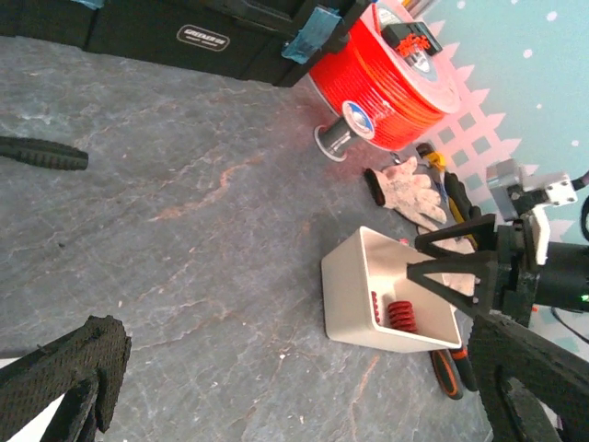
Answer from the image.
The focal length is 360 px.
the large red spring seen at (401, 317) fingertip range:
364 mm
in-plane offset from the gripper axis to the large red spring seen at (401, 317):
118 mm right, 214 mm down
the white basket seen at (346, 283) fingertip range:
279 mm
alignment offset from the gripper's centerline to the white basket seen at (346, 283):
45 mm right, 142 mm down
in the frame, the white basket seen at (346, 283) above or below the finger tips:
above
